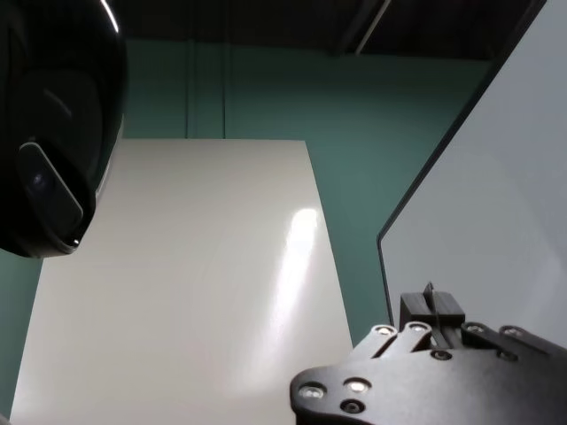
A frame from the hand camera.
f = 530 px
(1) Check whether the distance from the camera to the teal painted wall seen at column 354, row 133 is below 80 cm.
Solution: Nope.
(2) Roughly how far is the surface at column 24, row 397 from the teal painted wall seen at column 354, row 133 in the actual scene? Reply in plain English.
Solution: Around 143 cm, point to point.
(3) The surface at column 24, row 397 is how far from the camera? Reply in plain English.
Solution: Roughly 113 cm.
